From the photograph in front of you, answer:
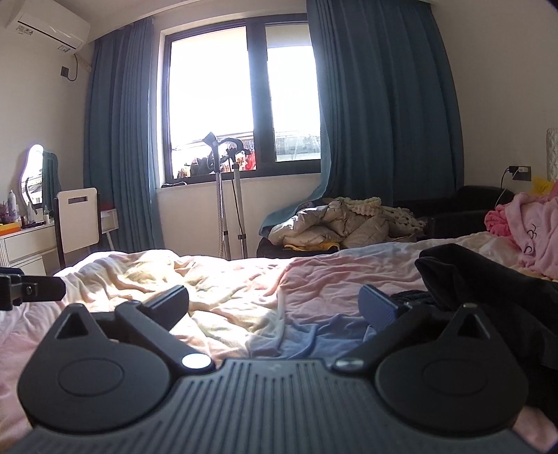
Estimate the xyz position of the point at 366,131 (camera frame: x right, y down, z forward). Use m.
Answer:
(0.633, -0.634, 1.620)

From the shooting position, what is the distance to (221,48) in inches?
71.40

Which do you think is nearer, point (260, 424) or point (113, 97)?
point (260, 424)

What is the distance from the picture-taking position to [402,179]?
168.0 centimetres

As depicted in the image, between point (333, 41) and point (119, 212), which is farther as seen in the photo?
point (119, 212)

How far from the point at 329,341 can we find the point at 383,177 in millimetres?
1576

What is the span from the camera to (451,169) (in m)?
1.653

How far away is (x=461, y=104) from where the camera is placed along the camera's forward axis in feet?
4.849

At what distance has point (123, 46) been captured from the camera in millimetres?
1568

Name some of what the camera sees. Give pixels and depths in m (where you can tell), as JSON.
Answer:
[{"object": "pink blanket", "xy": [530, 231]}, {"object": "black garment", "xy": [488, 279], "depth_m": 0.231}]

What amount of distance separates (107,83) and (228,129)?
1.195 metres

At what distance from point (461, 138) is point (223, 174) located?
6.038ft

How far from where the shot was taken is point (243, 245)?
1.507m

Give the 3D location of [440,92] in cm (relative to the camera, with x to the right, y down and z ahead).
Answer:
(131.0, -103.6, 153.2)

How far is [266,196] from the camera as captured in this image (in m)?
1.822

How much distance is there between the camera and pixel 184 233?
73.61 inches

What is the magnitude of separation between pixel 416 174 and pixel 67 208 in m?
2.257
